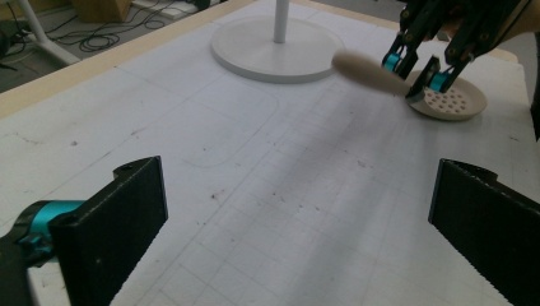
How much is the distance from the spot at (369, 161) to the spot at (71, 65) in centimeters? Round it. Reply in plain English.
My estimate is 41 cm.

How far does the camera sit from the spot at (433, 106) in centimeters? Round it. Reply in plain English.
The spot at (433, 106) sits about 34 cm away.

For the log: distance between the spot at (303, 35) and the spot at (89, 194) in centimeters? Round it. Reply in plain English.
39 cm

